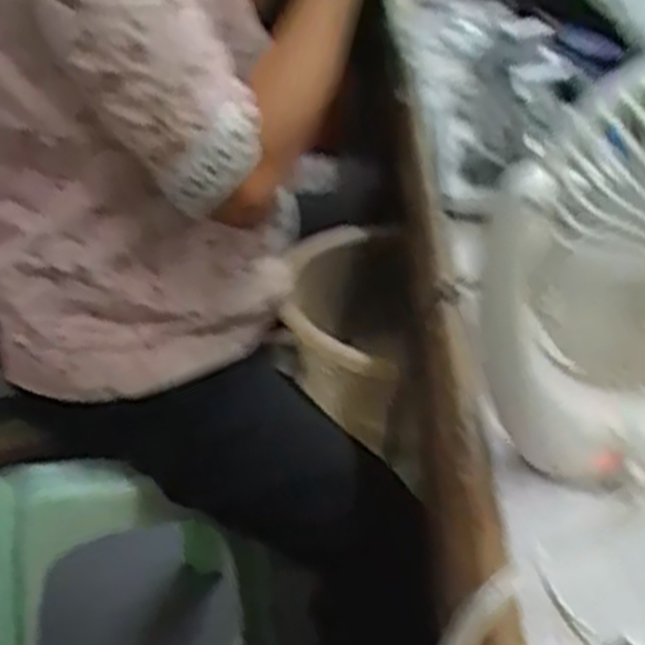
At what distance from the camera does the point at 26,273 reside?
0.86 metres

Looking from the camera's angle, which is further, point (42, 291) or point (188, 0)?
point (42, 291)

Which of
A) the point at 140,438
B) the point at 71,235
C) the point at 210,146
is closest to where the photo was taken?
the point at 210,146

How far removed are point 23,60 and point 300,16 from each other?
206mm

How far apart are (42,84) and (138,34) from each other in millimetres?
113

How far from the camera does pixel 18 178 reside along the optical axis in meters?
0.87

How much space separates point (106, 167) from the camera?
0.79 metres

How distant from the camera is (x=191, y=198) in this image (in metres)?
0.73

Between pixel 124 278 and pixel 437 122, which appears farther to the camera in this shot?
pixel 437 122

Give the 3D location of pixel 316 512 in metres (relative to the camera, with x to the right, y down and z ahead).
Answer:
(-0.005, 0.172, 0.915)

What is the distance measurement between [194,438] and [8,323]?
7.31 inches

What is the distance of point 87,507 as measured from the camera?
965 mm

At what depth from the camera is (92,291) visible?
853 mm

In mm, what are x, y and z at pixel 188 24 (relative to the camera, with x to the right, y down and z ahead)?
(-93, -205, 742)

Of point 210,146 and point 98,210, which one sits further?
point 98,210

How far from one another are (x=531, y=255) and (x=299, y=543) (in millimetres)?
547

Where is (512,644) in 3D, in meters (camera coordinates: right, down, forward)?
(0.079, 0.133, 0.410)

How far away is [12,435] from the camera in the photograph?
959 mm

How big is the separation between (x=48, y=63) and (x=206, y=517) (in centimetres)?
41.5

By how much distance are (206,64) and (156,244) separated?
0.16m

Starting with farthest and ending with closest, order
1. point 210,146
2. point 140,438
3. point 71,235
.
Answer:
point 140,438 → point 71,235 → point 210,146

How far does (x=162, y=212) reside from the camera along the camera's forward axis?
823 mm

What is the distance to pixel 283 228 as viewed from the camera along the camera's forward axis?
97.7 centimetres
